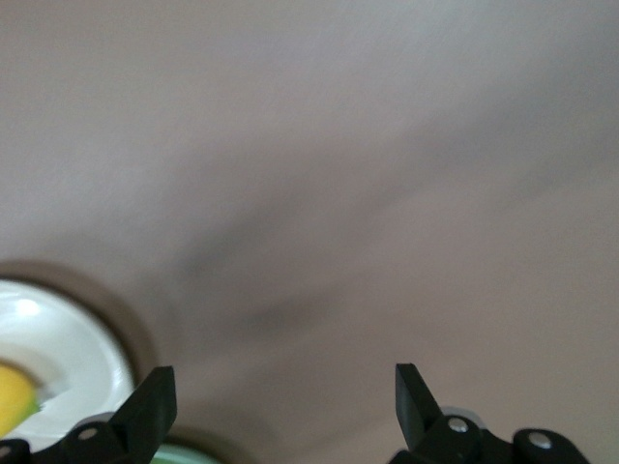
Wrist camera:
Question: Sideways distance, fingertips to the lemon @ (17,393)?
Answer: Left 23.0 centimeters

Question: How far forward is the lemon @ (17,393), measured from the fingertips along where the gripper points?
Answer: 13.5 centimeters

